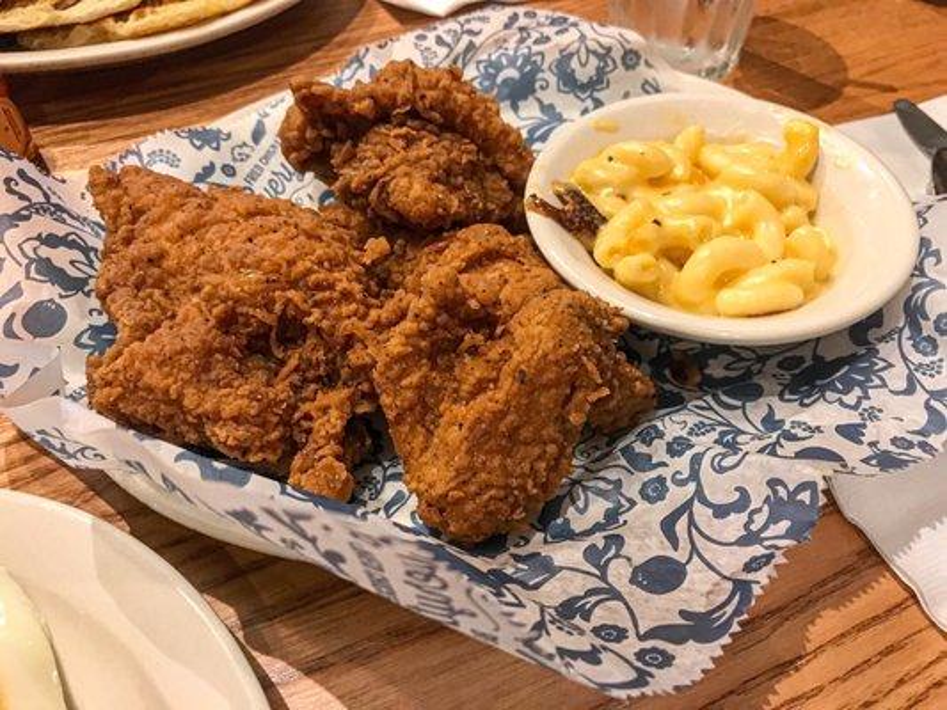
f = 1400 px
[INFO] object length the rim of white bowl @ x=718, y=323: 4.7 inches
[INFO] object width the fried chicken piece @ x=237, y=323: 3.7 inches
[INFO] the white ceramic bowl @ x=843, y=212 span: 5.2 inches
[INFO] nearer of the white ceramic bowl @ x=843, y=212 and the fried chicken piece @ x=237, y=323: the fried chicken piece
